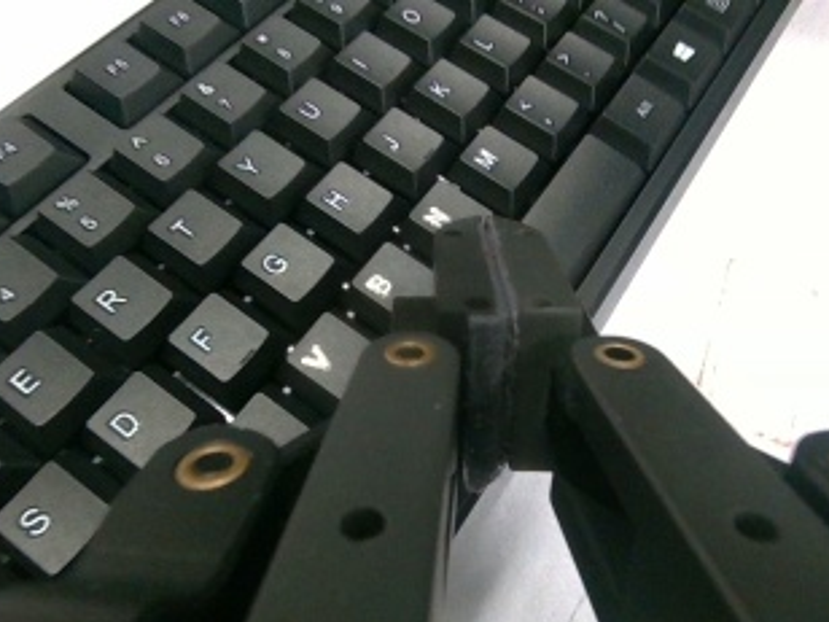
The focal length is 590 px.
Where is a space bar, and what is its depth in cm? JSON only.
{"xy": [577, 208], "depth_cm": 12.5}
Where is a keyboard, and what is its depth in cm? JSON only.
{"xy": [149, 254], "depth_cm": 11.5}
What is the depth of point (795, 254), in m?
0.147
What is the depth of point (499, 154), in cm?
12.7
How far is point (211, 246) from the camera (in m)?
0.111
